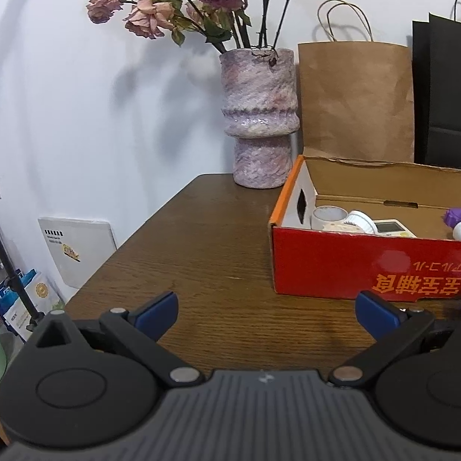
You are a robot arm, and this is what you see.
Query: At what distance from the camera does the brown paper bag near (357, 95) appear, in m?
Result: It's 0.422 m away.
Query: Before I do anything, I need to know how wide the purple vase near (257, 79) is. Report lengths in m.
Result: About 0.119 m, judging by the image.
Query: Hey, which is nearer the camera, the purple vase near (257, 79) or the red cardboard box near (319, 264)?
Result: Going with the red cardboard box.
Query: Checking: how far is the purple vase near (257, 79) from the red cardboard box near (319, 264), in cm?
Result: Looks like 30.7 cm.
